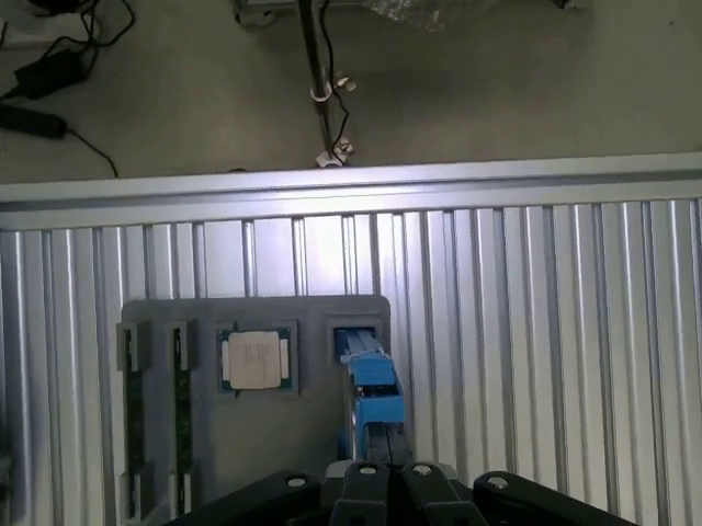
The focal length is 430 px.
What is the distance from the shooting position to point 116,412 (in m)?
0.332

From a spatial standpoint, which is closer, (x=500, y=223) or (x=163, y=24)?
(x=500, y=223)

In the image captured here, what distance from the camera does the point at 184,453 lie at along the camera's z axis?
31.0 cm

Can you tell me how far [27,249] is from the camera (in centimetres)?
33.4

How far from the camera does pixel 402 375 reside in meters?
0.336

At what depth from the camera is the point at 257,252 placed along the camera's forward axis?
1.105ft

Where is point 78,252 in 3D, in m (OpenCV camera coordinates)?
(-0.213, -0.012, 0.335)

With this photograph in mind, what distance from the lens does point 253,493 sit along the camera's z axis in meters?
0.098

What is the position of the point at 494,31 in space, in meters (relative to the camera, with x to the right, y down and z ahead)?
(0.402, -0.663, 1.195)

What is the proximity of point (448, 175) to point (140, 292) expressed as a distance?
0.842 feet

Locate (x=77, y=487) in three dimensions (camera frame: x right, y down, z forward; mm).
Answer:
(-212, 170, 331)

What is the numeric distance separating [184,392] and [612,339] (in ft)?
1.088

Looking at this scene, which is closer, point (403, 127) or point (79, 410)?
point (79, 410)

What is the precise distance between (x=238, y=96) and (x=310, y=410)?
42.32 inches

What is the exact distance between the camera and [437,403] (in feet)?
1.103

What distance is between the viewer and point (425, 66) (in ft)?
3.880

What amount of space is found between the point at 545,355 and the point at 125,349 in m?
0.313

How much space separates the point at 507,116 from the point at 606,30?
388mm

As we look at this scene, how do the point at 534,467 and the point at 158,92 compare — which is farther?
the point at 158,92

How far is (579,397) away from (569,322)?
0.059m

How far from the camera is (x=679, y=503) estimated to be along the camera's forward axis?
0.339 metres
